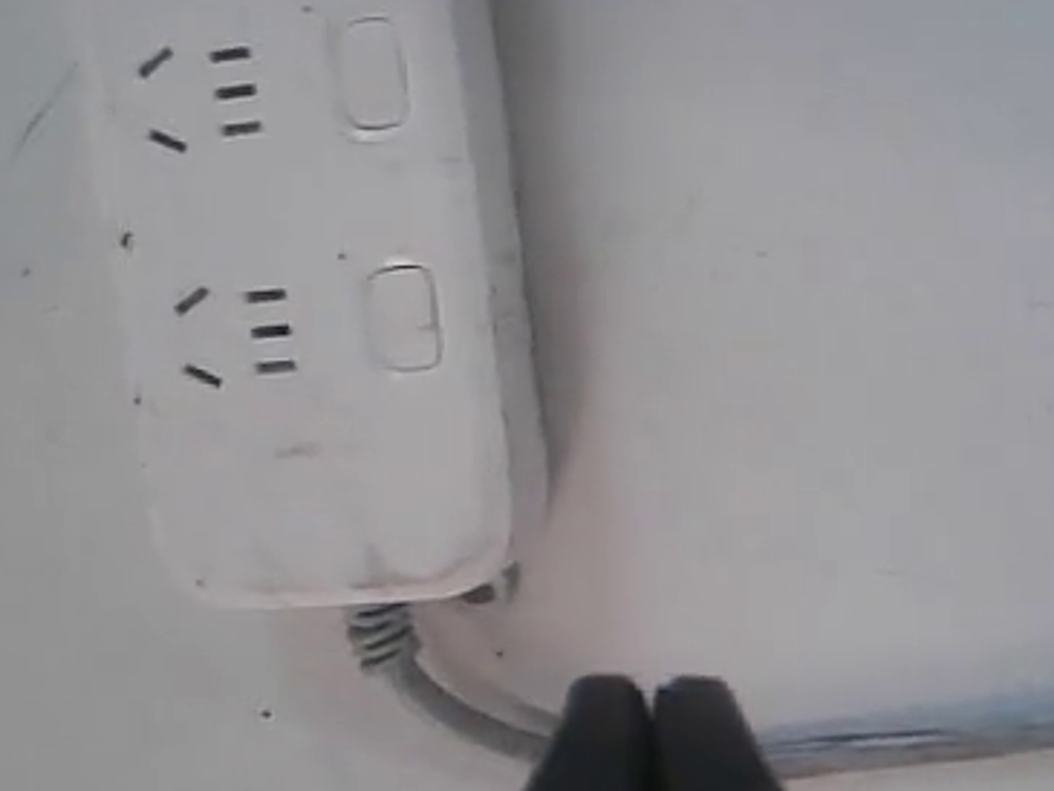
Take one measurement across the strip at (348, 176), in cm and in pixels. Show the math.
Real size ≈ 7.1 cm
Opposite edges: (104, 212), (510, 153)
Apparent size = sqrt((510 - 104)^2 + (212 - 153)^2) = 410 px
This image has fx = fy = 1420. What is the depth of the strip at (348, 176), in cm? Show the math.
Depth = focal length * real size / apparent size = 1420 * 7.1 / 410 = 24.6 cm
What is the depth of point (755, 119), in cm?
24.9
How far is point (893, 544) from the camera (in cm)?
25.1
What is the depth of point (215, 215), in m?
0.24
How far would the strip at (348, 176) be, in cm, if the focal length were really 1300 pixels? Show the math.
Depth = focal length * real size / apparent size = 1300 * 7.1 / 410 = 22.5 cm
